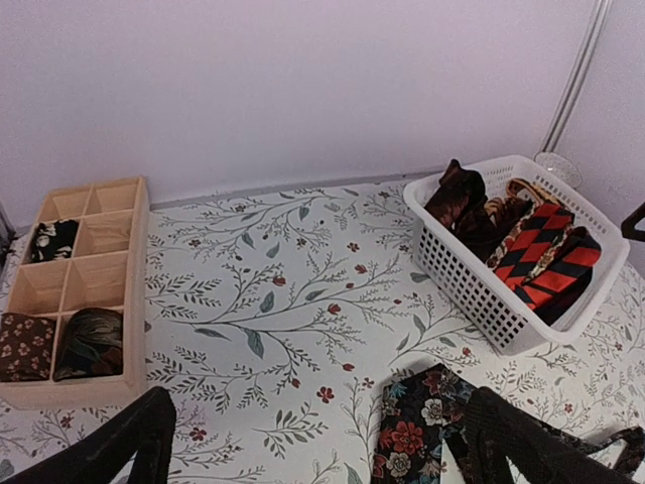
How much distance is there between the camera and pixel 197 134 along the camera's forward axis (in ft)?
1.508

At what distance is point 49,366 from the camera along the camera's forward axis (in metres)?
0.227

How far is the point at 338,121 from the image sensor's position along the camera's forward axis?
20.78 inches

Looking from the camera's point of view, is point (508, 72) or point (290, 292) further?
point (508, 72)

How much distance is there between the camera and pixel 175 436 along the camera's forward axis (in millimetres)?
258

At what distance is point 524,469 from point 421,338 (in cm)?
32.6

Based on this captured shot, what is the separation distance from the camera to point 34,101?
32.3cm

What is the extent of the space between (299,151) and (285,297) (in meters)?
0.258

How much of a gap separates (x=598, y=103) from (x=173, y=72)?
0.882m

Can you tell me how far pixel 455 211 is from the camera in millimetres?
392

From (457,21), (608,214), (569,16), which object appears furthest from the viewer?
(608,214)

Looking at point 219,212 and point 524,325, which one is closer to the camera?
point 524,325

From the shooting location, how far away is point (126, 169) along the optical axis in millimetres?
450

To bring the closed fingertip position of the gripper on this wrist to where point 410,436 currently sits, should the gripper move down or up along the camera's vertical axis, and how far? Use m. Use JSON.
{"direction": "down", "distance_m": 0.126}

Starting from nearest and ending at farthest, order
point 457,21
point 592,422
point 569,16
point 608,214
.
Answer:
point 592,422, point 457,21, point 569,16, point 608,214

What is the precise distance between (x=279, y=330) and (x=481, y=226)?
0.981 feet

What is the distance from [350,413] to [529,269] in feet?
0.941

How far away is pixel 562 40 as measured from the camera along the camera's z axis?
21.21 inches

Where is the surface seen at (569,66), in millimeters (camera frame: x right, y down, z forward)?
(593, -405, 594)

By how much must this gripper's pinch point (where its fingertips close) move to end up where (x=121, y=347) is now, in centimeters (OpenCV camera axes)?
(-17.5, 4.5, 16.5)

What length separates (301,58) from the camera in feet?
1.434

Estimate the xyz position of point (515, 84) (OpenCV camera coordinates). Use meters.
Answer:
(0.408, -0.318, 0.587)

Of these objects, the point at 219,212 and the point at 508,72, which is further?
the point at 508,72

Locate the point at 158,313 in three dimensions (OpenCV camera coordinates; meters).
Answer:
(-0.180, 0.085, 0.352)

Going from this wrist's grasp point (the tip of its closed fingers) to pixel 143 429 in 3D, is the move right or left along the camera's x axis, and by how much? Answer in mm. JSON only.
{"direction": "left", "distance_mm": 48}

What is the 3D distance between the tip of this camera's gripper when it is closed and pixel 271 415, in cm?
23.0

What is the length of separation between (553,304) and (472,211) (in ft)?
0.538
